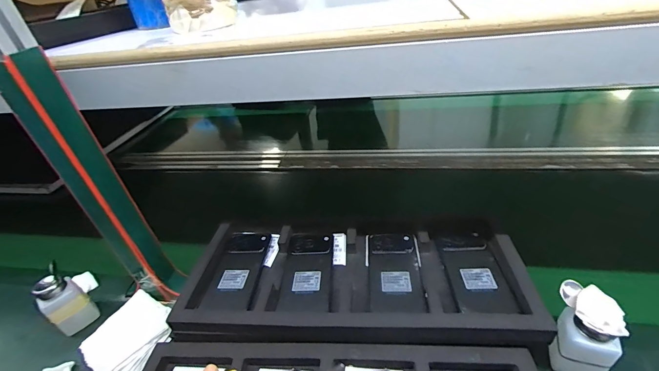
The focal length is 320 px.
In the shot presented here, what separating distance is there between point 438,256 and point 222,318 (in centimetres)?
32.5

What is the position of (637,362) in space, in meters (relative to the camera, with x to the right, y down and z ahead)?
(0.395, 0.228, 0.413)

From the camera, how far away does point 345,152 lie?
975 mm

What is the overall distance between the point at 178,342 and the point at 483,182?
2.403 feet

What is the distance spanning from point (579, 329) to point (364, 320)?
253 mm

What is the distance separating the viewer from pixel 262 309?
42.8 centimetres

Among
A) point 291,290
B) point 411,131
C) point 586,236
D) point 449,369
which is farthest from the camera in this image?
point 411,131

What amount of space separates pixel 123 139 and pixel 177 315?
95.9 centimetres

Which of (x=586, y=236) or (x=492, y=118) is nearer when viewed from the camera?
(x=586, y=236)

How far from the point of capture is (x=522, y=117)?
234.9 centimetres

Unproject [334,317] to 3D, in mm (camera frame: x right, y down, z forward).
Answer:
(7, 170, 415)

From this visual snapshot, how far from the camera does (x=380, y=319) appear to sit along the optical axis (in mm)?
408

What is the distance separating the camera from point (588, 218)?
29.48 inches

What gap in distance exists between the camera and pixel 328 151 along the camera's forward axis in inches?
39.16

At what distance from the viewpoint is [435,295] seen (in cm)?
43.4

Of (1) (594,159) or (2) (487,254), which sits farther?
(1) (594,159)

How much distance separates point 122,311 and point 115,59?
412 millimetres

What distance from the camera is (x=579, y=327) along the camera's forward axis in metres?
0.380

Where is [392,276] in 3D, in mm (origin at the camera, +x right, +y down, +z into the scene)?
(92, 132, 469)

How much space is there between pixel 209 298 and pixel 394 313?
26.1 cm

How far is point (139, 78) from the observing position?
0.356 metres

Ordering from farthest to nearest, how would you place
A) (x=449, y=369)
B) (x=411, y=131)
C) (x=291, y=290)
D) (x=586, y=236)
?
(x=411, y=131) → (x=586, y=236) → (x=291, y=290) → (x=449, y=369)

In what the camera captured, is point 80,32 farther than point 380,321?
Yes
